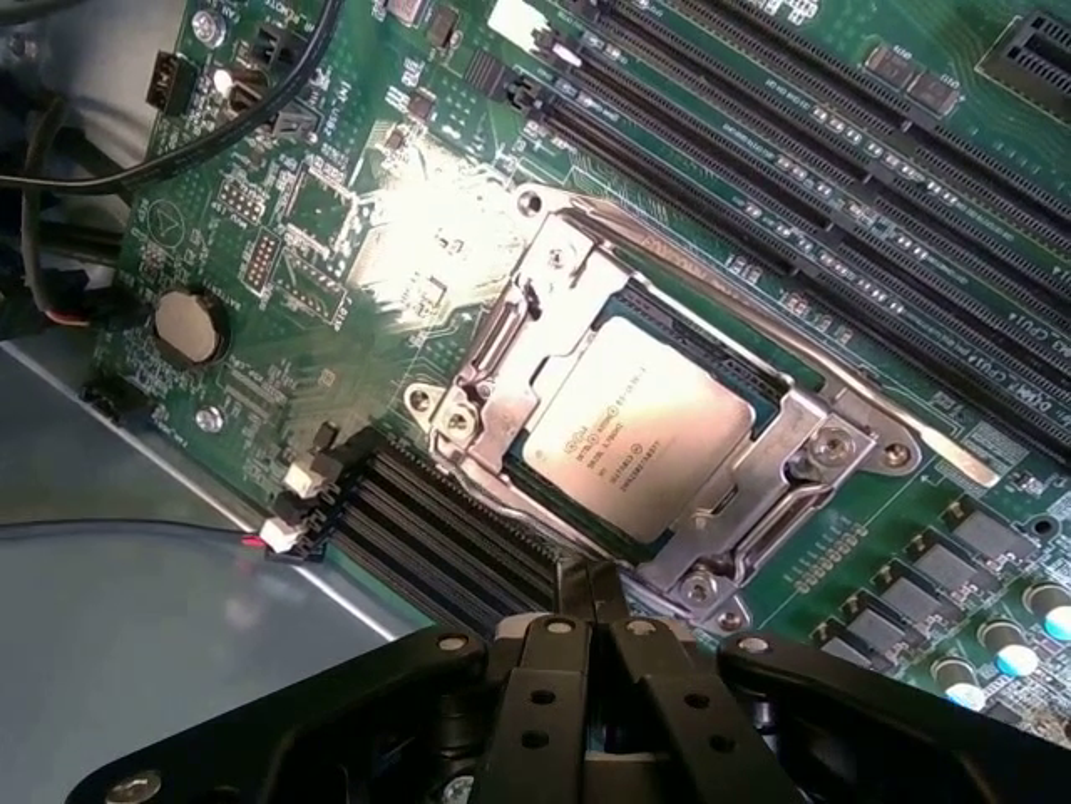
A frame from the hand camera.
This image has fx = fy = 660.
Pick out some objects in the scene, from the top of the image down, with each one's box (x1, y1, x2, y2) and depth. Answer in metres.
black cable: [0, 0, 345, 196], 0.135 m
green motherboard: [95, 0, 1071, 745], 0.120 m
black memory slot: [669, 0, 1071, 233], 0.120 m
black memory slot: [594, 5, 1071, 320], 0.121 m
silver cylindrical capacitor: [191, 8, 226, 49], 0.152 m
black memory slot: [571, 60, 1071, 407], 0.123 m
black cable: [20, 95, 87, 327], 0.167 m
black memory slot: [536, 100, 1071, 464], 0.131 m
metal CPU socket bracket: [405, 184, 996, 633], 0.141 m
black memory slot: [310, 430, 557, 636], 0.178 m
white plastic connector: [283, 459, 326, 499], 0.164 m
white plastic connector: [259, 518, 305, 553], 0.173 m
black cable: [0, 519, 249, 546], 0.160 m
silver cylindrical capacitor: [977, 620, 1039, 678], 0.138 m
silver cylindrical capacitor: [930, 657, 987, 712], 0.144 m

